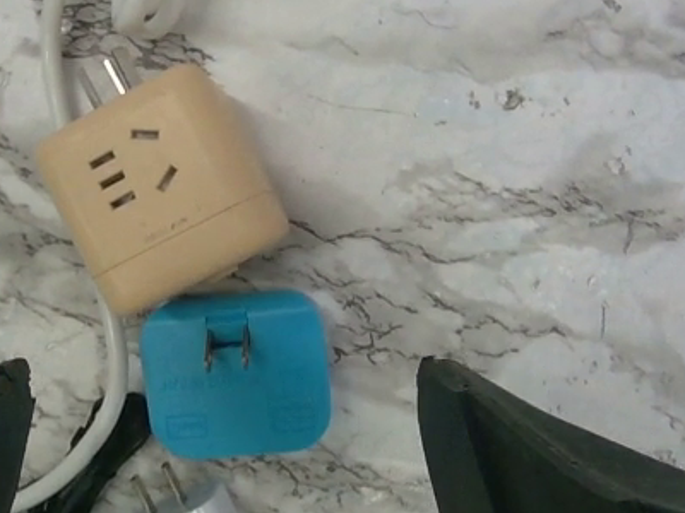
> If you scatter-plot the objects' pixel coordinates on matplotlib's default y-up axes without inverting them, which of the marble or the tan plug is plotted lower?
the marble
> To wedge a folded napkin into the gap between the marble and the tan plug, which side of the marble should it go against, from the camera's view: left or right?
left
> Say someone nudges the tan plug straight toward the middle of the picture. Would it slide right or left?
right
